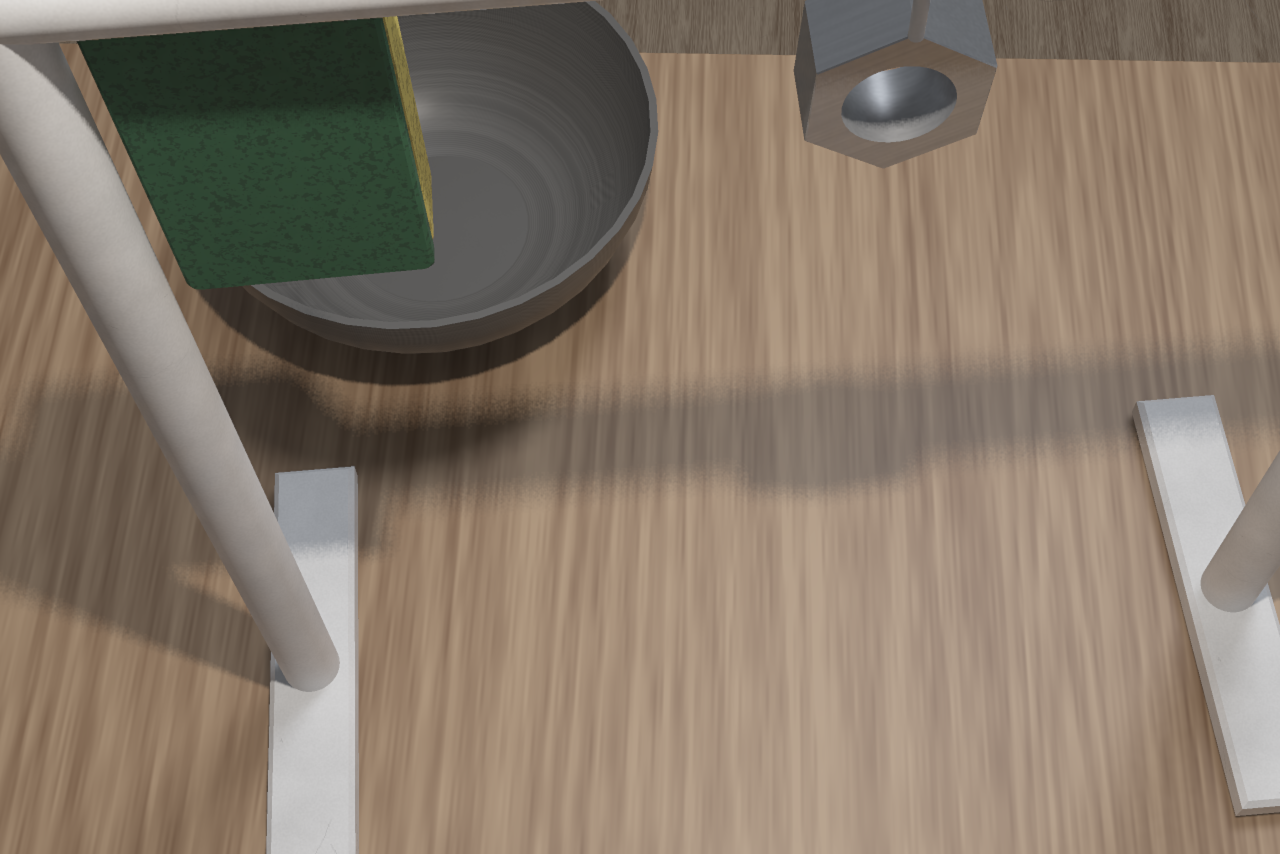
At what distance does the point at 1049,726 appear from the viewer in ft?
2.008

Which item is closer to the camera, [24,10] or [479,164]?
[24,10]

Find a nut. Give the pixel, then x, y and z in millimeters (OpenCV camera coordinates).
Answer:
(897, 97), at (58, -74, 390)

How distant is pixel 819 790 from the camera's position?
602mm

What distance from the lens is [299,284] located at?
2.265 feet

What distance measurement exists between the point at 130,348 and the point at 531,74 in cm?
35.0

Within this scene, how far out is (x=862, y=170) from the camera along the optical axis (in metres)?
0.734

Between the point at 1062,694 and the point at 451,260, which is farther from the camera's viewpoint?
the point at 451,260

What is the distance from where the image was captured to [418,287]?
0.704 meters

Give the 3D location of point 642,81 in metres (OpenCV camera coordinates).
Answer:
(0.001, -0.134, 0.673)

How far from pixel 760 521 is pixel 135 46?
365 millimetres

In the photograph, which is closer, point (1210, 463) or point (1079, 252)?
point (1210, 463)

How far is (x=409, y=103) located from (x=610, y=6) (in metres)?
1.426

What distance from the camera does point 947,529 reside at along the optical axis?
65.1 centimetres

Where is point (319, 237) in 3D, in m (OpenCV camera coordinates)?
(-0.073, -0.043, 0.395)

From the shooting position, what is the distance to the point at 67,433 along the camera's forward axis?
679 mm

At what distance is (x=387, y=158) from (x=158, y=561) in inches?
12.74

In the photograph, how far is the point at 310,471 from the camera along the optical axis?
0.655 meters
